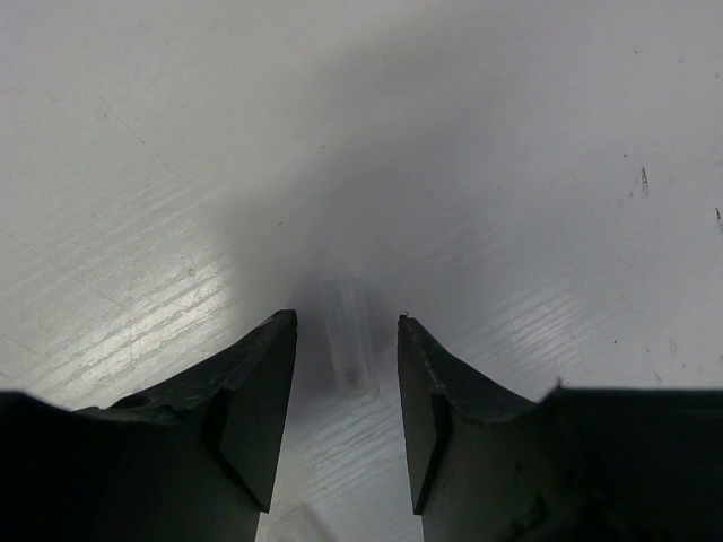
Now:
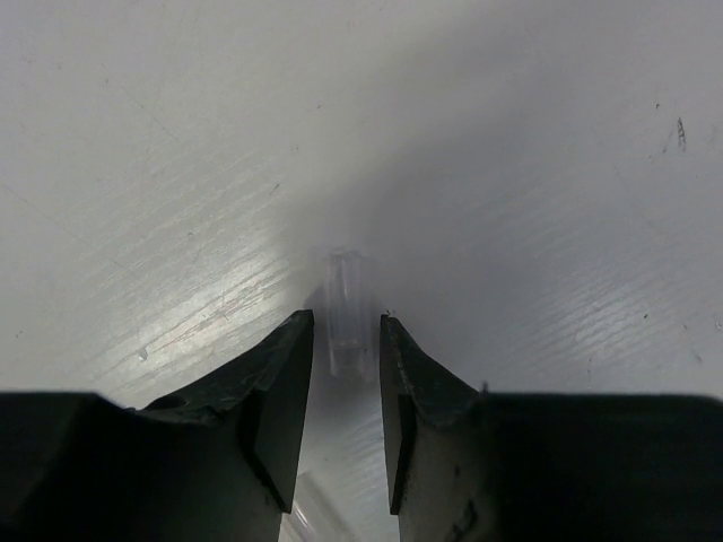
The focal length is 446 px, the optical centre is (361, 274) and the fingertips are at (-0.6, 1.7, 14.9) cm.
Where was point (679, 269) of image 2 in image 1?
[642, 300]
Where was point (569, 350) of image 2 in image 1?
[551, 374]
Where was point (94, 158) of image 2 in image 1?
[91, 194]
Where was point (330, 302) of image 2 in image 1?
[328, 321]
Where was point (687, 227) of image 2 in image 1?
[649, 263]
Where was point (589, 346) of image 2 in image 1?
[567, 370]
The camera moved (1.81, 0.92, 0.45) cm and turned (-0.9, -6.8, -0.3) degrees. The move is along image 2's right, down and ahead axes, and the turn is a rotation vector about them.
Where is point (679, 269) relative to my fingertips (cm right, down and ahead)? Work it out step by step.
In image 1: (642, 300)
Lens distortion: small
Without the rotation = (642, 300) rotated by (0.9, 6.8, 0.3) degrees = (722, 297)
Disparity in x = 722 - 679 = 43 px
Pixels from centre = 722 - 361 = 361 px
Depth = (focal length * move right - pixels from centre * move ahead) / disparity = (446 * 1.81 - 361 * 0.45) / 43 = (807.26 - 162.45) / 43 = 644.81 / 43 = 15.0 cm
Right of the camera ~ 10.9 cm
Down from the camera ~ -0.2 cm
From the fingertips = (right, down, depth) - fingertips = (10.9, -0.2, 15.0) - (-0.6, 1.7, 14.9) = (11.5, -1.9, 0.1) cm
Is that point where the fingertips would close? no
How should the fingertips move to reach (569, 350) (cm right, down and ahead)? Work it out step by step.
In image 1: (551, 374)
Lens distortion: small
Without the rotation = (551, 374) rotated by (0.9, 6.8, 0.3) degrees = (616, 374)
Disparity in x = 616 - 569 = 47 px
Pixels from centre = 616 - 361 = 255 px
Depth = (focal length * move right - pixels from centre * move ahead) / disparity = (446 * 1.81 - 255 * 0.45) / 47 = (807.26 - 114.75) / 47 = 692.51 / 47 = 14.7 cm
Right of the camera = (x - centre x) * depth / focal length = (569 - 361) * 14.7 / 446 = 6.9 cm
Down from the camera = (y - centre y) * depth / focal length = (350 - 274) * 14.7 / 446 = 2.5 cm
From the fingertips = (right, down, depth) - fingertips = (6.9, 2.5, 14.7) - (-0.6, 1.7, 14.9) = (7.5, 0.8, -0.2) cm
Is that point where the fingertips would close? no
